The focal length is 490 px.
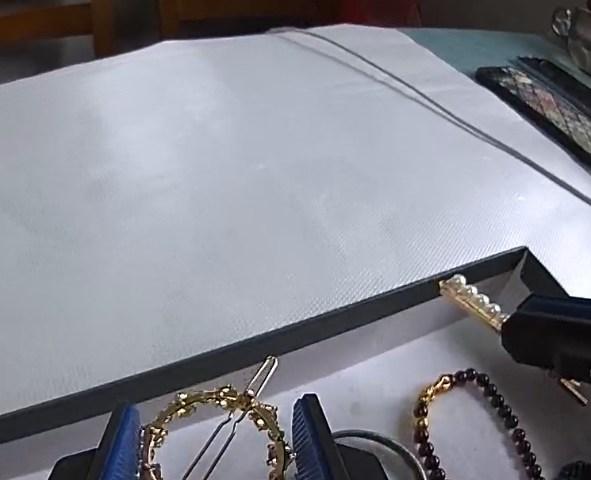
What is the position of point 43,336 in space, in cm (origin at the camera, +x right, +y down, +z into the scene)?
(-10.6, 4.0, 18.3)

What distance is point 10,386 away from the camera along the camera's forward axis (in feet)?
0.536

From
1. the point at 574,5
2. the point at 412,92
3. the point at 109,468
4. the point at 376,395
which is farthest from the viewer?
the point at 574,5

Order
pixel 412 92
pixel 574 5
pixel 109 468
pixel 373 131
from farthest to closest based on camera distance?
pixel 574 5
pixel 412 92
pixel 373 131
pixel 109 468

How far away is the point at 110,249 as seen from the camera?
0.734 ft

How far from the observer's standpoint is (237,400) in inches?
4.89

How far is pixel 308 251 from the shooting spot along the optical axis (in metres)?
0.241

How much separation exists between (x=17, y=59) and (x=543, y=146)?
0.996 m

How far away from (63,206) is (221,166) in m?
0.094

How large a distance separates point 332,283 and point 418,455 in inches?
3.53

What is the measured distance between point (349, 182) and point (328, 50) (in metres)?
0.204

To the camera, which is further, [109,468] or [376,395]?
[376,395]

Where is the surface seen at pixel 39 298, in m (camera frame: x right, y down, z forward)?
(-0.114, 0.025, 0.197)

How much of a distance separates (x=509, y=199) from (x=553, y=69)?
0.336 metres

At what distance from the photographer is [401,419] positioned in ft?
0.583

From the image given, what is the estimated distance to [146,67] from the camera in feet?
1.218

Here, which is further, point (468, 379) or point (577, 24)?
point (577, 24)

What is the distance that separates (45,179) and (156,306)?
11.9 centimetres

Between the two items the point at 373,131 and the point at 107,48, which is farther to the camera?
the point at 107,48

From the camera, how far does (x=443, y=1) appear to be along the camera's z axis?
1.004 metres

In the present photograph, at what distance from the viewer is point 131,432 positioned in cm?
10.2

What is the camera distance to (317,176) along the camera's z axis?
287 millimetres

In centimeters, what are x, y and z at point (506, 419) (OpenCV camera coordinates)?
(9.1, 7.1, 18.2)
